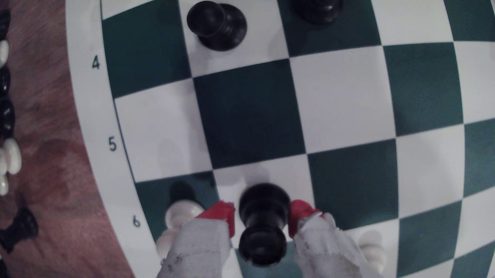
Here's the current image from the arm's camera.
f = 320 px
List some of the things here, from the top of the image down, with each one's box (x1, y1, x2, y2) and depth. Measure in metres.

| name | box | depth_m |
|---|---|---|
| green and white chessboard | [66, 0, 495, 278] | 0.115 |
| black chess piece | [187, 1, 247, 51] | 0.101 |
| black chess piece | [239, 183, 290, 266] | 0.110 |
| white chess pawn | [156, 200, 204, 259] | 0.123 |
| white chess piece | [165, 200, 204, 229] | 0.123 |
| white chess piece | [156, 229, 178, 260] | 0.103 |
| white chess pawn | [360, 244, 388, 274] | 0.124 |

